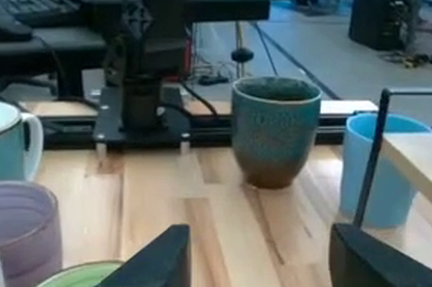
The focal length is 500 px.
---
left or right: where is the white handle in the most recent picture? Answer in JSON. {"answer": "left"}
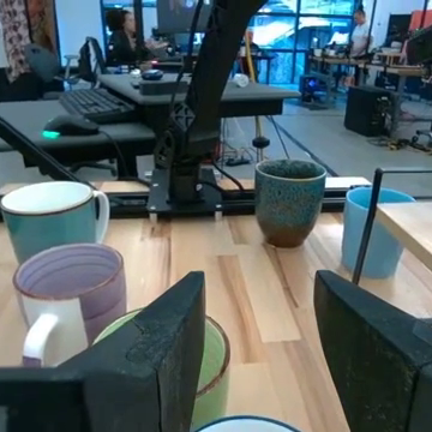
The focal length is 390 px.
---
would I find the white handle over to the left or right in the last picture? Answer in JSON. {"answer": "left"}
